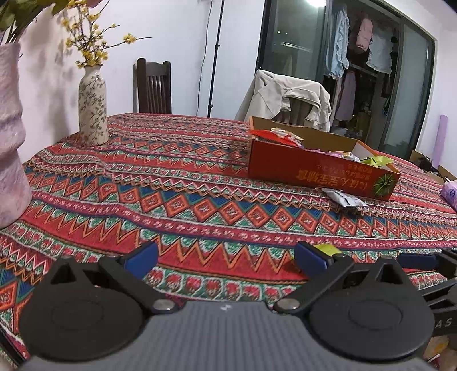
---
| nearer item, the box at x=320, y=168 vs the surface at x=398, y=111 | The box at x=320, y=168. |
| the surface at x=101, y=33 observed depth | 13.7 inches. |
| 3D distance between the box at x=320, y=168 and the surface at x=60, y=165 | 19.6 inches. |
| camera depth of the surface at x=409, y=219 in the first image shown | 12.5 inches. |
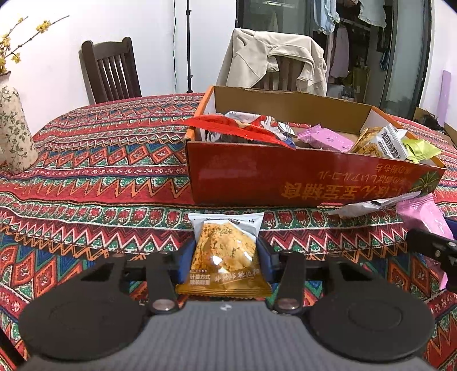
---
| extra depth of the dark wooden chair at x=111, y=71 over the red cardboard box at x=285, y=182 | 20.2 inches. |
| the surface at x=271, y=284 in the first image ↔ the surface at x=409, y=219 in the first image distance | 14.1 inches. |
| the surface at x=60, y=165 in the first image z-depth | 12.9 inches. |
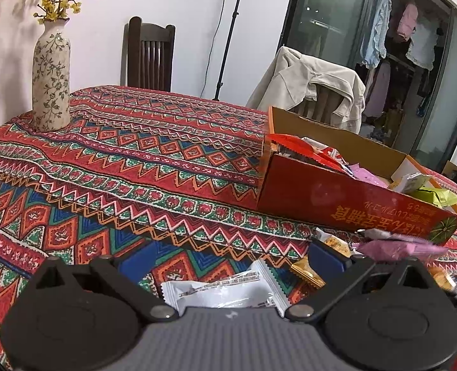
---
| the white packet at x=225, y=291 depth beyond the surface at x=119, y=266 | 2.3 inches. |
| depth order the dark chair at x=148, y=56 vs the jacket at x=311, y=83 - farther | The jacket. |
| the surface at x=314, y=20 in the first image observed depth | 60.6 inches. |
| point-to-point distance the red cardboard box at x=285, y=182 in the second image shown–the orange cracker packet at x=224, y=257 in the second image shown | 3.7 inches. |
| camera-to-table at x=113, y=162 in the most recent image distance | 11.1 inches. |
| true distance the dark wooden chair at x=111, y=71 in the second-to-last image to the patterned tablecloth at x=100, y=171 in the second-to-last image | 28.4 inches. |
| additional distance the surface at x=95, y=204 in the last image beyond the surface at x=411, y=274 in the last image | 5.4 inches. |
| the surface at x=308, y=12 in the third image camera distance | 59.8 inches. |
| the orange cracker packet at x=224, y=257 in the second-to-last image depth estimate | 5.2 inches. |
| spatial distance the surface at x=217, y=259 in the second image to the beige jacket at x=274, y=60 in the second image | 43.5 inches. |
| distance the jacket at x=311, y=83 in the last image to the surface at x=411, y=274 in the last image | 45.9 inches. |
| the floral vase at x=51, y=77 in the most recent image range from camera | 10.7 inches. |
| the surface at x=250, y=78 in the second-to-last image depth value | 38.2 inches. |
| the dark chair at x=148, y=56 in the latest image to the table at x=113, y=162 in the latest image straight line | 28.5 inches. |
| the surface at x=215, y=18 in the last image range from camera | 53.2 inches. |
